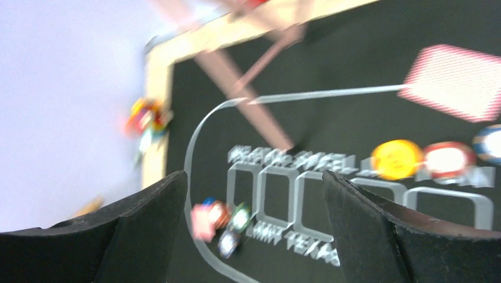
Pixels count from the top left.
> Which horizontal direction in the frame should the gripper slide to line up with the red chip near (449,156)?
right
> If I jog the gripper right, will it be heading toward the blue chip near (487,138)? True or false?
True
